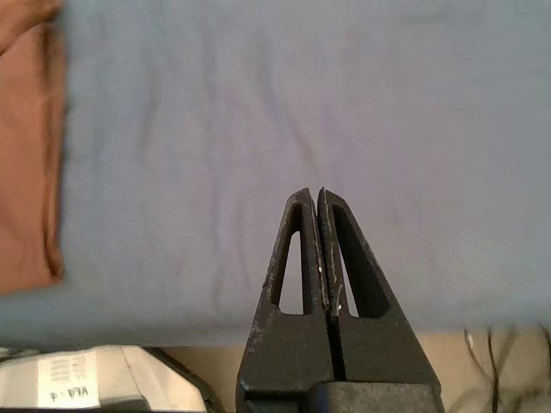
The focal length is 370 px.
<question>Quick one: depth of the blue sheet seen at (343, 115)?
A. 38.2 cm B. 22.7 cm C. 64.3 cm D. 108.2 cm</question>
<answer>A</answer>
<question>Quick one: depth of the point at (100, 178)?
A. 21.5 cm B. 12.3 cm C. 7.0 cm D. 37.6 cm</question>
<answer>D</answer>
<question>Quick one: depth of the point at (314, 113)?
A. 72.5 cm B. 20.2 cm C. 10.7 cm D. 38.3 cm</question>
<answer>D</answer>
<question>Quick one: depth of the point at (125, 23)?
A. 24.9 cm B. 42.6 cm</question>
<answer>B</answer>
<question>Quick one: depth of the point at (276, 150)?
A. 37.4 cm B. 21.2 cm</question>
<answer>A</answer>
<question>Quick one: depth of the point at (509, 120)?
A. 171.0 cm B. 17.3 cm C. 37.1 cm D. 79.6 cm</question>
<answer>C</answer>
